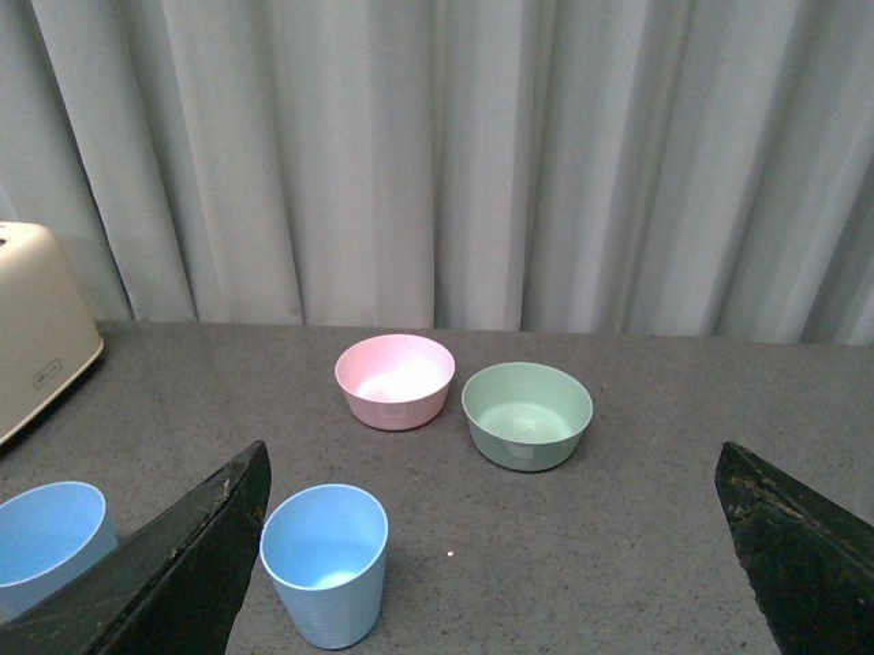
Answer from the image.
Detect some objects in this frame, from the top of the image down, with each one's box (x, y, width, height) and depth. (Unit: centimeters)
- gray curtain: [0, 0, 874, 344], 63.5 cm
- beige toaster: [0, 221, 104, 222], 54.6 cm
- pink bowl: [335, 334, 120, 97], 59.5 cm
- green bowl: [462, 362, 131, 110], 54.1 cm
- blue cup: [0, 482, 117, 139], 36.5 cm
- blue cup: [261, 484, 128, 166], 37.9 cm

